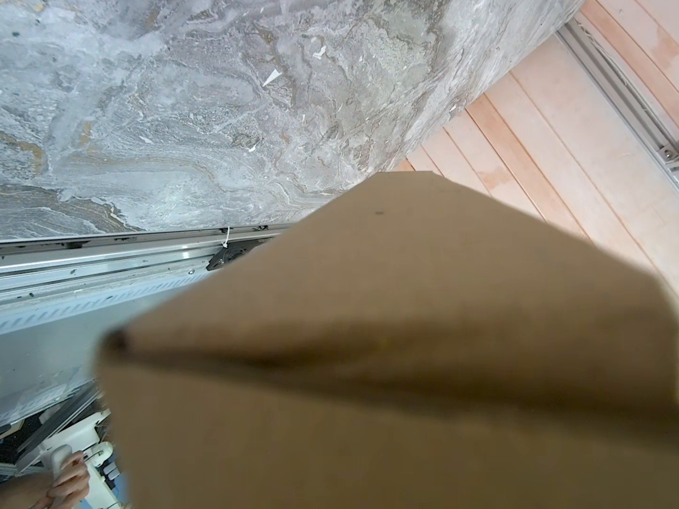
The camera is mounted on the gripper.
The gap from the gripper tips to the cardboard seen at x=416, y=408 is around 5.5 cm.
